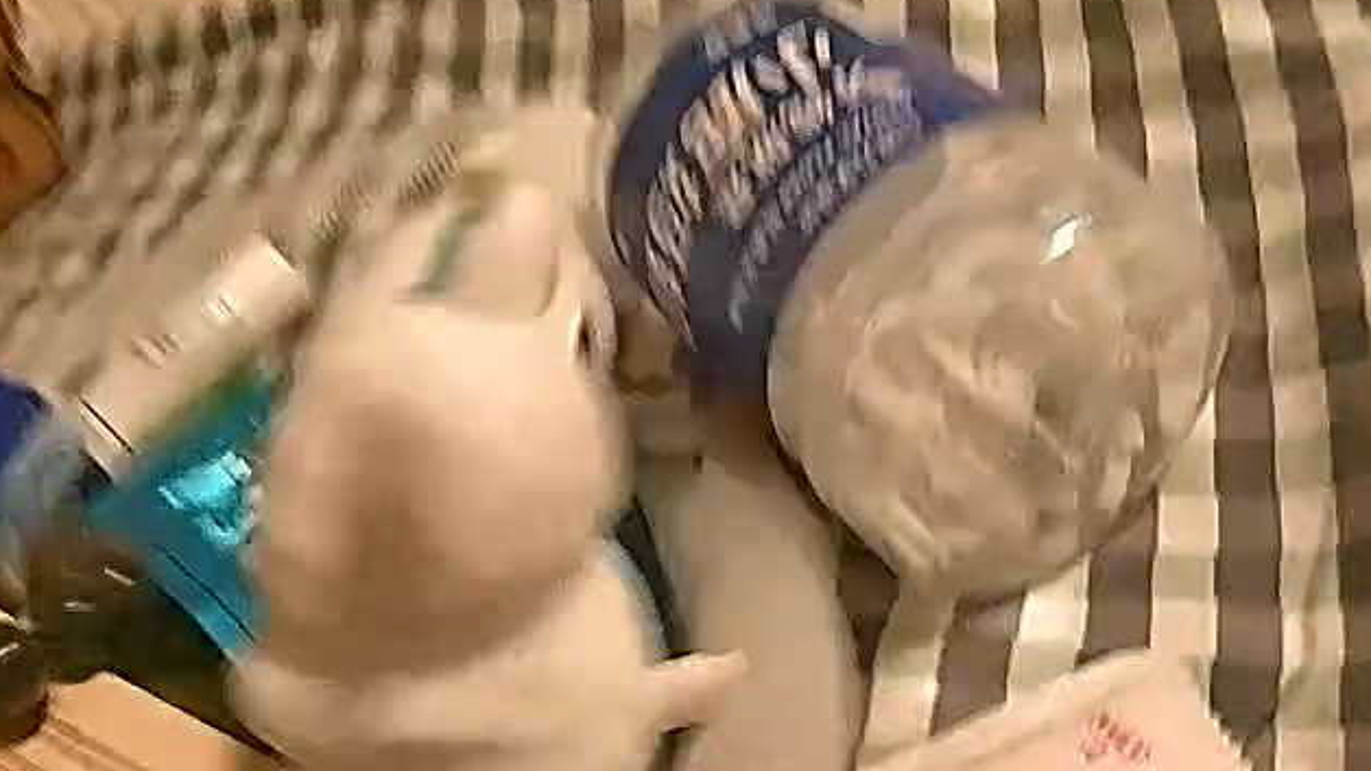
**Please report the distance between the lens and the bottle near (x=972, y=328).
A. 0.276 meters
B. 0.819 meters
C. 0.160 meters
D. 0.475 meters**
C

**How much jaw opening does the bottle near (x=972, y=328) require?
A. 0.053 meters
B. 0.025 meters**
A

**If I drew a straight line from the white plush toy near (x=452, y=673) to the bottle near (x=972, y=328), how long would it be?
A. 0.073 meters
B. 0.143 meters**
A

